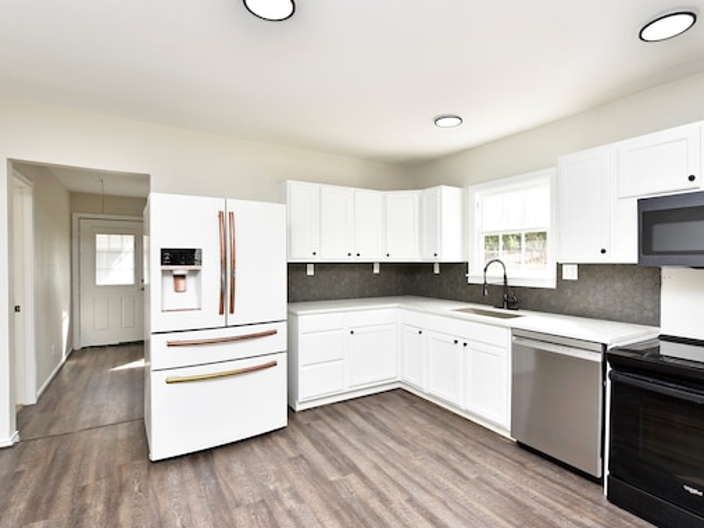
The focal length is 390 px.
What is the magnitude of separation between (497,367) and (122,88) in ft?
10.8

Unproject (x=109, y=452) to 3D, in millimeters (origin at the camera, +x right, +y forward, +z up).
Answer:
(-1726, 2866, -1350)

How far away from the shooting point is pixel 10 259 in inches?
119

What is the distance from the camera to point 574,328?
2.50 m

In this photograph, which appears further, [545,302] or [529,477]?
[545,302]

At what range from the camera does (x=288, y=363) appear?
367 cm

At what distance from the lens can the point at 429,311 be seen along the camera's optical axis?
3.52 m

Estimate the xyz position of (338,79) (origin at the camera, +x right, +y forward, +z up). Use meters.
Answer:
(-0.08, 2.55, 1.19)

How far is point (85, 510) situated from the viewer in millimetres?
2191

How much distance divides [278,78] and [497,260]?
2.43 meters

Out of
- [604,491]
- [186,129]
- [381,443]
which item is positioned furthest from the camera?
[186,129]

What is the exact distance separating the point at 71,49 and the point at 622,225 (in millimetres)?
3399

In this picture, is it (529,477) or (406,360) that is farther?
(406,360)

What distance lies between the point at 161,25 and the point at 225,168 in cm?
179

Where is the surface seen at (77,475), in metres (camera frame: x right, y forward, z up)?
(-1.74, 2.56, -1.35)

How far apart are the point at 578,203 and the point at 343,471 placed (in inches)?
95.0

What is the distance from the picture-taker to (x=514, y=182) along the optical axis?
3.49m

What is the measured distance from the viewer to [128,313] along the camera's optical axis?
21.7 feet

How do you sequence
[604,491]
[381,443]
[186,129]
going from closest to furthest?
[604,491] → [381,443] → [186,129]

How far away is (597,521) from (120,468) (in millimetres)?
2891

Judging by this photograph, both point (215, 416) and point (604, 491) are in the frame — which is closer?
point (604, 491)

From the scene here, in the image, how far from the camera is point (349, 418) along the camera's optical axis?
10.8ft

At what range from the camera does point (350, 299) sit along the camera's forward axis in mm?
4479
